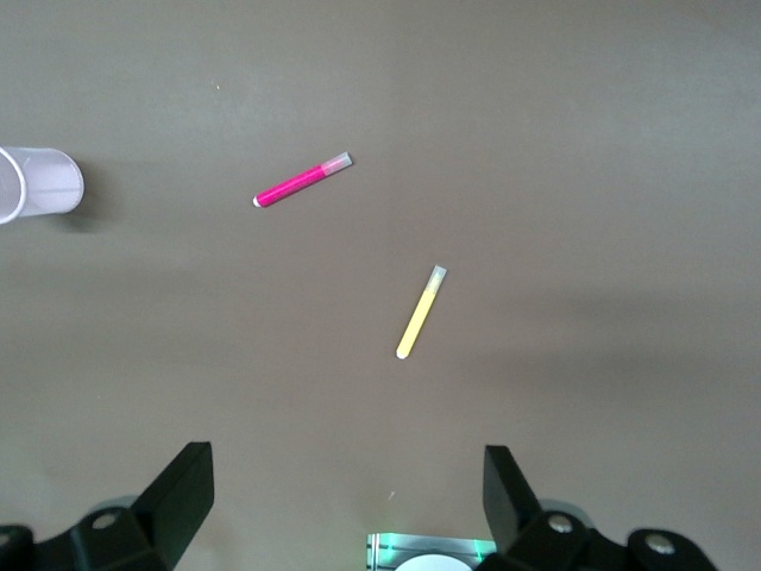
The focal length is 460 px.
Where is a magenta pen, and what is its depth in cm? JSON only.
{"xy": [302, 182], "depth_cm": 57.1}
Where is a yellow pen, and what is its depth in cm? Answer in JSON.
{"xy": [420, 313], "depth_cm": 60.2}
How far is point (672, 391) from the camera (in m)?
0.601
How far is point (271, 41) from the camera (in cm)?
54.3
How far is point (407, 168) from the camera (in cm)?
56.4
